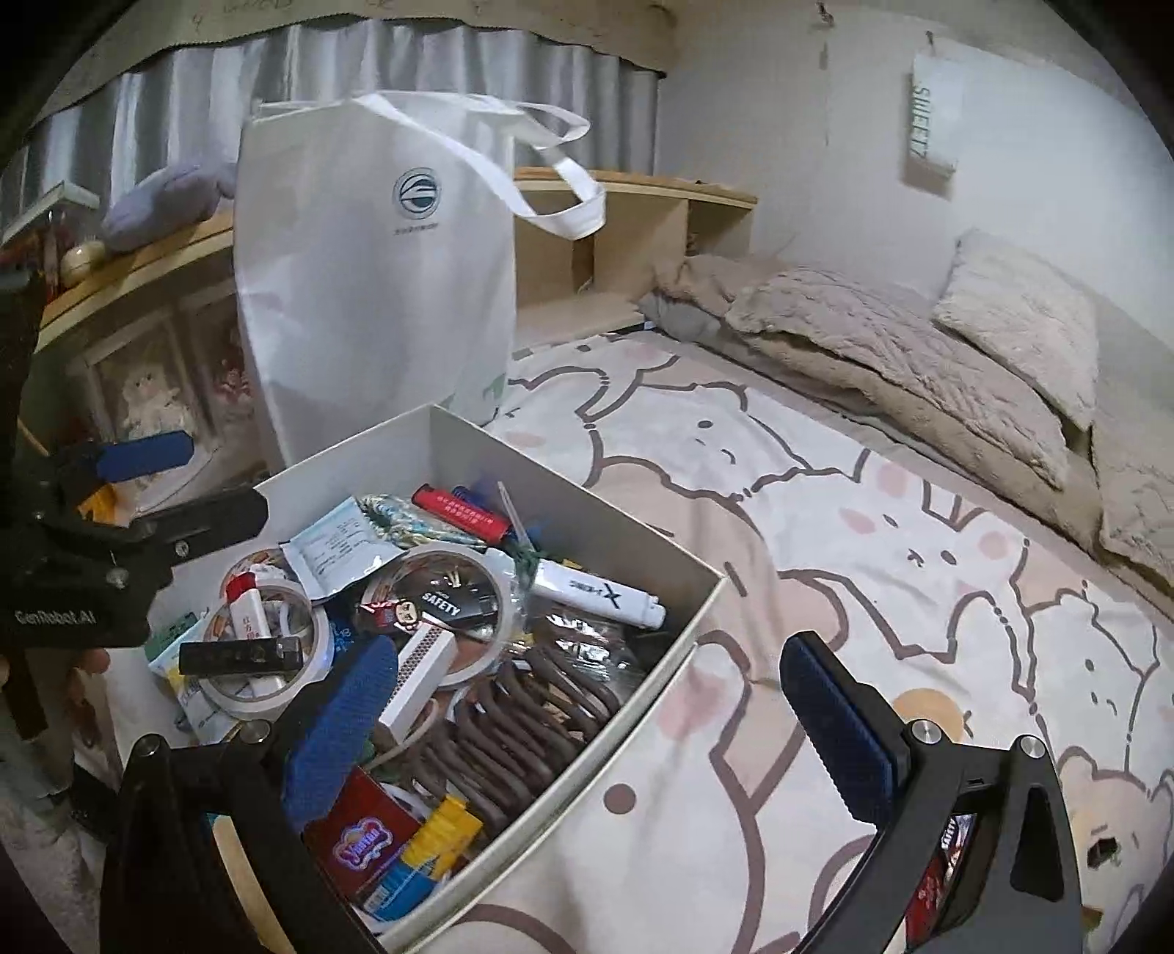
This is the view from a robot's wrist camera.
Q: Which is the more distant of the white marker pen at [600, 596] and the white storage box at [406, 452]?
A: The white storage box, I'd say.
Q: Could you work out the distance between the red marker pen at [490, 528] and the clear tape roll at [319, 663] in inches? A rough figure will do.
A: 6 inches
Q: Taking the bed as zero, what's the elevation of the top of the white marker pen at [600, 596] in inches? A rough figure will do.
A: Its top is 4 inches up.
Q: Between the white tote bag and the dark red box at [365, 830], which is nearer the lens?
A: The dark red box, by the look of it.
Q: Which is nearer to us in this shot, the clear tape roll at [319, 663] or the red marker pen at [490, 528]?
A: Pretty sure it's the clear tape roll.
